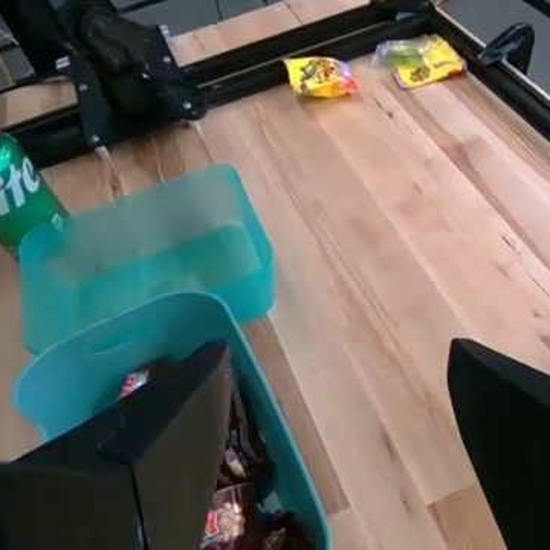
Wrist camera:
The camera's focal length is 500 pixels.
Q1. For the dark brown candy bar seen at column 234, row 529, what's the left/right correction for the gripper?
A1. Left 5 centimeters

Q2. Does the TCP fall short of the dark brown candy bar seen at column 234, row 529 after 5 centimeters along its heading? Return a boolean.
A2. True

